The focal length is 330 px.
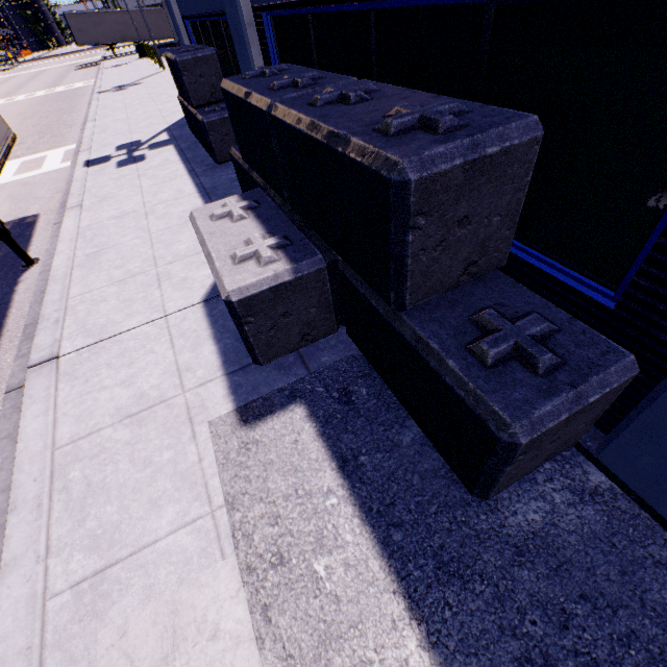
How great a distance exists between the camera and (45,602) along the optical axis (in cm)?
242

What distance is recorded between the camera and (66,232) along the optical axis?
630 cm

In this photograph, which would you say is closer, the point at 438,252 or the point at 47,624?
the point at 438,252

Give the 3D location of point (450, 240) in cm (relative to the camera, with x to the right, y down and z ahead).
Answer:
(70, -56, 200)

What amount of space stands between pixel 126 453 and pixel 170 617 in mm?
1402

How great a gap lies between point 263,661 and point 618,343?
3022 mm

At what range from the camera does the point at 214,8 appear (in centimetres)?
715

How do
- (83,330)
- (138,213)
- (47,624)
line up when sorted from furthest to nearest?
(138,213) > (83,330) > (47,624)

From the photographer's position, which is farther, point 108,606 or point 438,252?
point 108,606

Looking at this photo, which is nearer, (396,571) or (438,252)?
(438,252)

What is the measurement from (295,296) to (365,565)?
2.13m

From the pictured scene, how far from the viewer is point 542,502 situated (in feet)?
7.85

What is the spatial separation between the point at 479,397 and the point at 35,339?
5109 mm

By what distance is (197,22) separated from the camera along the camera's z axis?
941cm

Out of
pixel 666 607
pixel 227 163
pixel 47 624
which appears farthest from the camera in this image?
pixel 227 163

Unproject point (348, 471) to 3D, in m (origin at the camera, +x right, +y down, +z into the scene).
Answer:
(0.12, 1.13, 2.72)

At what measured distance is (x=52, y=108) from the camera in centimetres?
1939

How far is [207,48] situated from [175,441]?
8.60 metres

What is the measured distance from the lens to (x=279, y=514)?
8.41 ft

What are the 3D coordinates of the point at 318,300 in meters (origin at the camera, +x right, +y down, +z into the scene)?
(-0.14, -0.31, 3.17)

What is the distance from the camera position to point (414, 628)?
79.6 inches

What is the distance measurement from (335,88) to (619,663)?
4.16 meters

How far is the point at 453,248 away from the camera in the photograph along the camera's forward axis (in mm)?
2057
